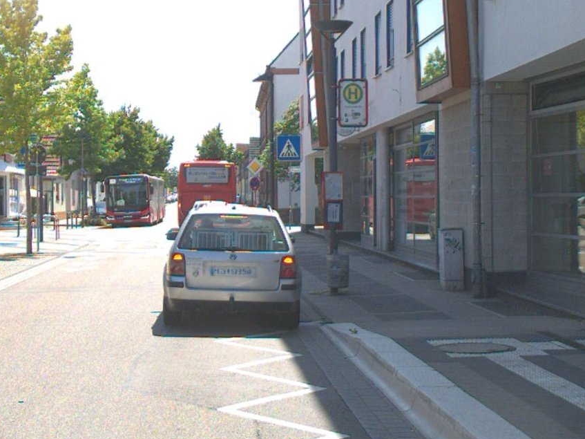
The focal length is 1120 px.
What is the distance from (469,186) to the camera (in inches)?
730

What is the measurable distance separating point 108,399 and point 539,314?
732 cm

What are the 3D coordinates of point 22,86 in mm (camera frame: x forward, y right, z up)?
(34351, -8436, 3944)

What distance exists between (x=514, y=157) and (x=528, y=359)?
8024 mm

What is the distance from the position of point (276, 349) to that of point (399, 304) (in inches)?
191

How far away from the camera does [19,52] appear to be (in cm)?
3328

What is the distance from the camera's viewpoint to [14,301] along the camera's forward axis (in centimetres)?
1735

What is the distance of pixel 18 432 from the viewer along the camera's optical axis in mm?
7320

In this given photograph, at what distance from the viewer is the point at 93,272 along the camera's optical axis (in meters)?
23.8

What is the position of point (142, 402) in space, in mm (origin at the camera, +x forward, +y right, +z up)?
(8405, -1134, -1321)

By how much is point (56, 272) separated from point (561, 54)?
13.3 m

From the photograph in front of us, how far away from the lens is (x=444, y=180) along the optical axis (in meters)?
20.4

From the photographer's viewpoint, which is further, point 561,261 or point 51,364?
point 561,261

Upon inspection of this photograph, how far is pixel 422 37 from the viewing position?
20.1 meters

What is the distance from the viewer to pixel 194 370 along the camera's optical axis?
10106mm

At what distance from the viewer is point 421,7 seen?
2004cm

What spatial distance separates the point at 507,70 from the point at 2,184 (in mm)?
45597

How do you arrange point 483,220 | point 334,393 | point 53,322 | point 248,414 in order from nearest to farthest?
point 248,414 < point 334,393 < point 53,322 < point 483,220

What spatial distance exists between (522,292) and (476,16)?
4.07 metres

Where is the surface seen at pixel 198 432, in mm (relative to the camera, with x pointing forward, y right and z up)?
(7438, -628, -1354)

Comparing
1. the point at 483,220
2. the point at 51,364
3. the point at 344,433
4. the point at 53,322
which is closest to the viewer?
the point at 344,433

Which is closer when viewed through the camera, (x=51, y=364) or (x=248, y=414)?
(x=248, y=414)

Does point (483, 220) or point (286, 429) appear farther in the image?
point (483, 220)
